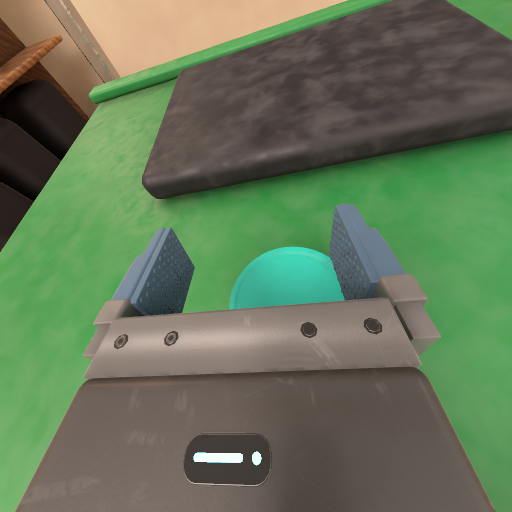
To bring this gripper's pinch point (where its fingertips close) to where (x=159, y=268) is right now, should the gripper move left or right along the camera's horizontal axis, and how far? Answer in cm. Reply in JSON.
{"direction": "left", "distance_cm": 4.9}

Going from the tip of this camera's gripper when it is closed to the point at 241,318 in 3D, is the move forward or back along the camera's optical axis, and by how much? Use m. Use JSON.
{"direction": "back", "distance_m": 0.065}

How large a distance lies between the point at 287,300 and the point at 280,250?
0.047 m

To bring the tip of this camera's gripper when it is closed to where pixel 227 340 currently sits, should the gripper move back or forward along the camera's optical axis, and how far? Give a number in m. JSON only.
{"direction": "back", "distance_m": 0.069}

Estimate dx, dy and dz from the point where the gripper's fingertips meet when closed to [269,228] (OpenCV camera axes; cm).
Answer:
(1.9, -2.7, 14.6)

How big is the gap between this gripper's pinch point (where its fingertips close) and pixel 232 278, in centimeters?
13.2

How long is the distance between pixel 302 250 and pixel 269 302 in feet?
0.181

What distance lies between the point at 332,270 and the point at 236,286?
84mm

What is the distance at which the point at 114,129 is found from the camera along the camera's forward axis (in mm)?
542

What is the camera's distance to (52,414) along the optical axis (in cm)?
22.7

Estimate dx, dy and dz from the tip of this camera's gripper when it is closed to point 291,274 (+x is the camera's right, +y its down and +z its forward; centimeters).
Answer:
(3.2, 2.6, 4.8)

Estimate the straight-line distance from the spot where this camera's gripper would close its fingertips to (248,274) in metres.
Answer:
0.063

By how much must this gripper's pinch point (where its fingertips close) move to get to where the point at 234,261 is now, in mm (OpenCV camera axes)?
(-27, 17, 134)

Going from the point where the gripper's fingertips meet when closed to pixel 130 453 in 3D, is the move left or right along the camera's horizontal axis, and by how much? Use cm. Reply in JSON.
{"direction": "left", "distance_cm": 2.8}

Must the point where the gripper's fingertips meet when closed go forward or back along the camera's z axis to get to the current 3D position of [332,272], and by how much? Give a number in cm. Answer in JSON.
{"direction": "forward", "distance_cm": 4.0}

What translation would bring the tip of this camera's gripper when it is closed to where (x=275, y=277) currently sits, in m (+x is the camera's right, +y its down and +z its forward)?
(0.018, 0.029, 0.050)

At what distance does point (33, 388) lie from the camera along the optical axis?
0.247m

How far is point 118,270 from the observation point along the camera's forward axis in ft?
0.998

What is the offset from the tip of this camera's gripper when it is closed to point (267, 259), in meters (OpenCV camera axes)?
(0.012, 0.013, 0.060)

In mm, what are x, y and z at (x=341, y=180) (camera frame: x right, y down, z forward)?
(120, -106, 287)
